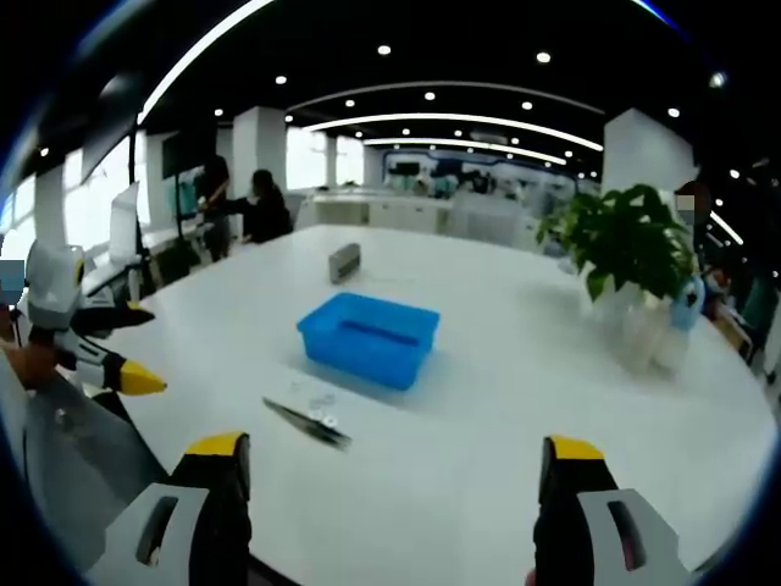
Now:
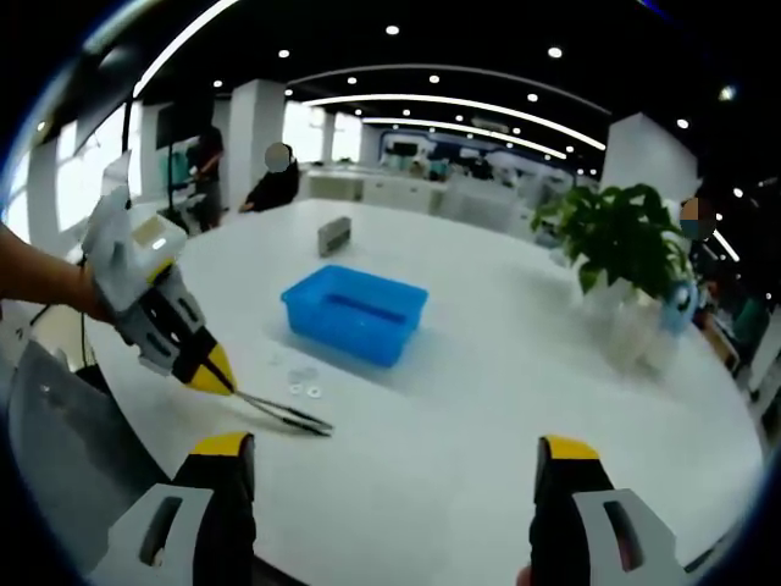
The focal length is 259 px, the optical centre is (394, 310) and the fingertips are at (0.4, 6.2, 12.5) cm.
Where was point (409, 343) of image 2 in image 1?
[423, 365]
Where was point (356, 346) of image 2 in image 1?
[372, 370]
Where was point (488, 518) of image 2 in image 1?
[499, 525]
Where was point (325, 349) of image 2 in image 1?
[341, 375]
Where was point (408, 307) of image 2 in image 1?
[421, 330]
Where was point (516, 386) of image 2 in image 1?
[528, 398]
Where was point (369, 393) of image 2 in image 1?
[384, 415]
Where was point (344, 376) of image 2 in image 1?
[361, 400]
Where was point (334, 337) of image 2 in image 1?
[350, 363]
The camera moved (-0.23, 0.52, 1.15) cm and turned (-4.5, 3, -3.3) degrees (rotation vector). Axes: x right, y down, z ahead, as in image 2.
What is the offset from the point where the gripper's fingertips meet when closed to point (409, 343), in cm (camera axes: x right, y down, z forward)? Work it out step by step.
In image 1: (423, 365)
Lens distortion: small
With the camera's turn undone = (423, 365) rotated by (4.5, -3, 3.3) degrees = (406, 345)
Disparity in x = 406 - 409 = -3 px, too small to triangulate
Depth by eye ~ 35.1 cm
Right of the camera = (x - centre x) * depth / focal length = (409 - 394) * 35.1 / 259 = 2.0 cm
Down from the camera = (y - centre y) * depth / focal length = (343 - 310) * 35.1 / 259 = 4.5 cm
Offset = (right, down, depth) - fingertips = (2.0, 4.5, 35.1) - (0.4, 6.2, 12.5) = (1.6, -1.7, 22.6) cm
Would the fingertips close on that exact spot? no
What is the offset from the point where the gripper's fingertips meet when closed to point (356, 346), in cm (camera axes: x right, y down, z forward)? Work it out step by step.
In image 1: (372, 370)
Lens distortion: small
With the camera's turn undone = (372, 370) rotated by (4.5, -3, 3.3) degrees = (356, 347)
Disparity in y = 347 - 346 = 1 px, too small to triangulate
Depth by eye ~ 30.6 cm
Right of the camera = (x - centre x) * depth / focal length = (356 - 394) * 30.6 / 259 = -4.5 cm
Down from the camera = (y - centre y) * depth / focal length = (346 - 310) * 30.6 / 259 = 4.3 cm
Offset = (right, down, depth) - fingertips = (-4.5, 4.3, 30.6) - (0.4, 6.2, 12.5) = (-4.9, -1.9, 18.1) cm
Would the fingertips close on that exact spot? no
